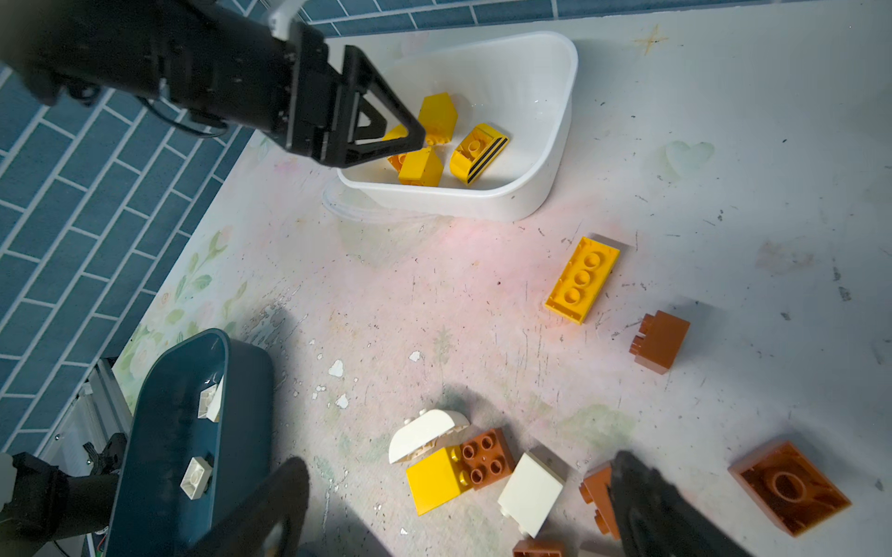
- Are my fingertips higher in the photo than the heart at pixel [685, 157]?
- No.
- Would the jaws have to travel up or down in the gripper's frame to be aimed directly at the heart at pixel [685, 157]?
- Up.
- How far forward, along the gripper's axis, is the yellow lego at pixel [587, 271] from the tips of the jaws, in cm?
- 17.5 cm.
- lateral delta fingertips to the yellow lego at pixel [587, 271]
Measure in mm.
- Right: 113 mm.
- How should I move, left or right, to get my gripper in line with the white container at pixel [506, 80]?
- Right.
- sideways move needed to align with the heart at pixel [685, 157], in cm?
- Right: 19.9 cm.
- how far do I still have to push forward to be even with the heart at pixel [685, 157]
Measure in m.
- 0.220 m.
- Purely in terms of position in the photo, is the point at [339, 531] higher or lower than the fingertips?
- Lower.
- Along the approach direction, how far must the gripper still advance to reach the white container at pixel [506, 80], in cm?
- 33.3 cm.
